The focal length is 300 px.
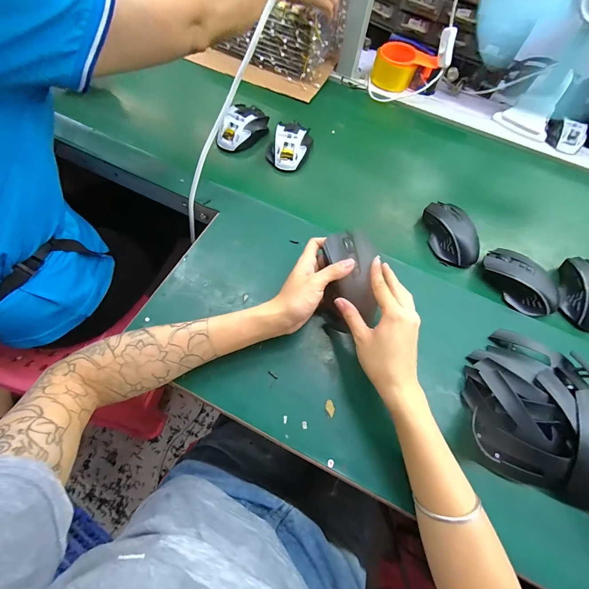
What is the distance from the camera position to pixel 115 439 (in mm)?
984

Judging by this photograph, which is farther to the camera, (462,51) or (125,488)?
(125,488)

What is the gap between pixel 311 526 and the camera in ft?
1.384

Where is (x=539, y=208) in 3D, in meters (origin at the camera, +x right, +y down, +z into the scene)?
(0.605, -0.212, 0.739)

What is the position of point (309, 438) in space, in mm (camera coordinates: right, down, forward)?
(17, 164, 342)

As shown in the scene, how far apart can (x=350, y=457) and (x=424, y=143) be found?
0.794 metres

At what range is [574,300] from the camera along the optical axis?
439mm

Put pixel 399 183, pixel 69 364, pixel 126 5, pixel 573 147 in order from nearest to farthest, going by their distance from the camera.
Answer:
pixel 69 364 → pixel 126 5 → pixel 573 147 → pixel 399 183

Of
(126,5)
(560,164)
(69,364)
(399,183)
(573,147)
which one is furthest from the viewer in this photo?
(399,183)

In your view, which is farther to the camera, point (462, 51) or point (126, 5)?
point (462, 51)

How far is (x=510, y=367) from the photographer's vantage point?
1.240ft

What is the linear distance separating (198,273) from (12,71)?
0.294 meters

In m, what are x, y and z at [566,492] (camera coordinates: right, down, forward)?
(0.293, 0.213, 0.322)

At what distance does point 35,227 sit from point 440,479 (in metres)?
0.606

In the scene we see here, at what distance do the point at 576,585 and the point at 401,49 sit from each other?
0.893m

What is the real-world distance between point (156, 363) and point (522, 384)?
417 mm

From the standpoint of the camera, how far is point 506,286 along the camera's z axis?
1.462 ft

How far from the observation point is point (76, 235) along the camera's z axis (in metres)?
0.531

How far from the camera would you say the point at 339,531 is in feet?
1.567

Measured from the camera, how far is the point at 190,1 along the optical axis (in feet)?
1.219

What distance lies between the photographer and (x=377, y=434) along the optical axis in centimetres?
34.7

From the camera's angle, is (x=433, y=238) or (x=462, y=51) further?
(x=462, y=51)

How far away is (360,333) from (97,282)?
19.42 inches
